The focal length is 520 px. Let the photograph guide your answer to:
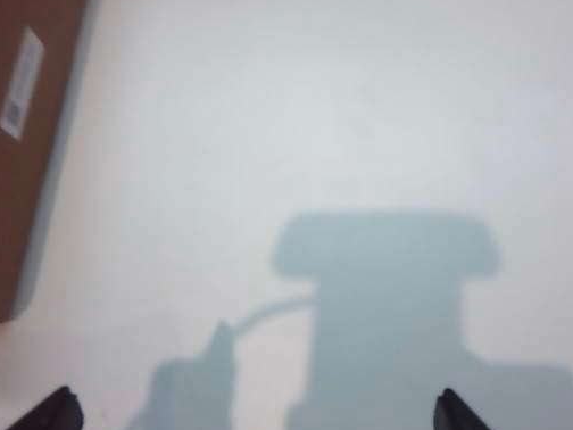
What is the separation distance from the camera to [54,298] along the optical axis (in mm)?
211

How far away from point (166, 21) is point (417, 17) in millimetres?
116

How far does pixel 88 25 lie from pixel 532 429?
0.252m

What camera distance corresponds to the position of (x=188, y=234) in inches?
8.41

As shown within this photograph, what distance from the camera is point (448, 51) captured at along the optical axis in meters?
0.227

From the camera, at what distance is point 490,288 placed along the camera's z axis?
198 mm

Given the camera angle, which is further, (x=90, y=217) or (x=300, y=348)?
(x=90, y=217)

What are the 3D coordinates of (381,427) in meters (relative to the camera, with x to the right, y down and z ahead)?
(0.035, 0.077, 0.189)

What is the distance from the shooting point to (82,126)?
230 mm

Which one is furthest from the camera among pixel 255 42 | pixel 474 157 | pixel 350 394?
pixel 255 42

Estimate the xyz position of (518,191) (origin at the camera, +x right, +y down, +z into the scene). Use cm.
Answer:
(9.5, -1.0, 20.8)

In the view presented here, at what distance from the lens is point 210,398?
0.196 m

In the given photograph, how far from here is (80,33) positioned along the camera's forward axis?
24.3cm

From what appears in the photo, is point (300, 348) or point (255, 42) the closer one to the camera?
point (300, 348)

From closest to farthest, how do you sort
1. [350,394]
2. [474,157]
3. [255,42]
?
[350,394] < [474,157] < [255,42]

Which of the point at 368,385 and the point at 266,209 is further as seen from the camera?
the point at 266,209

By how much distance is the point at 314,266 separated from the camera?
0.206m

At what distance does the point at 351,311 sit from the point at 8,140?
144 millimetres

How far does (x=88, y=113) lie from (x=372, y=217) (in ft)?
0.434

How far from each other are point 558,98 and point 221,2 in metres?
0.157

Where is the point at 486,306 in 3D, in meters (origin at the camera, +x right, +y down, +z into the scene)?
(0.077, 0.035, 0.197)

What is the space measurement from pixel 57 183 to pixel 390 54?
0.508 ft

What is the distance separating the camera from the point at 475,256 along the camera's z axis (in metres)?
0.202
